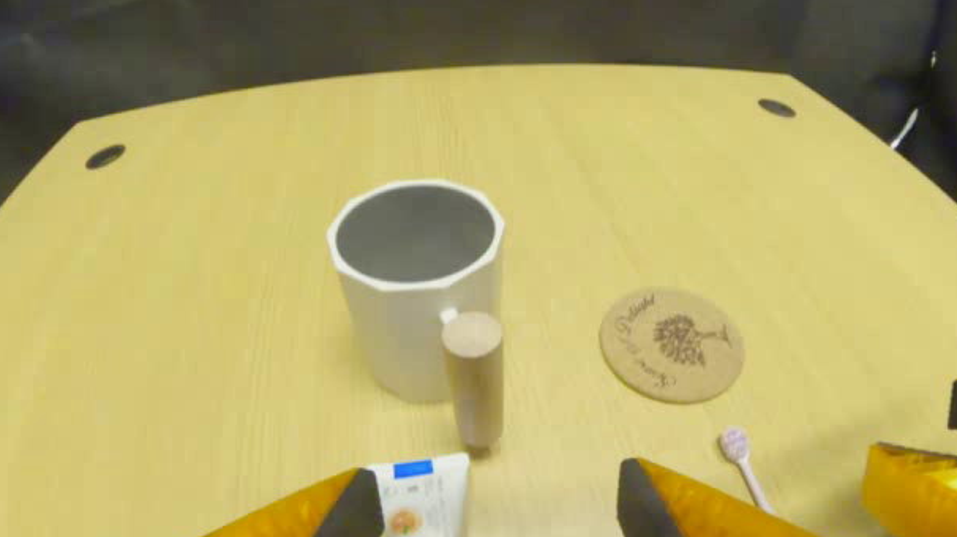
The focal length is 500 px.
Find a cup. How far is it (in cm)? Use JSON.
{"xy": [412, 237], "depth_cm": 27.2}
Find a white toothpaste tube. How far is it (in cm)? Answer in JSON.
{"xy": [419, 485], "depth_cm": 21.9}
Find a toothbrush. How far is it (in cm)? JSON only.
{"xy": [735, 446], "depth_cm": 23.7}
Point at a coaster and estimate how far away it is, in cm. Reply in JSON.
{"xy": [671, 348], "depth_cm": 29.6}
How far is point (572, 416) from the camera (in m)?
0.263
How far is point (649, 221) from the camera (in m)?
0.400
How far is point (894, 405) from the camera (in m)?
0.252
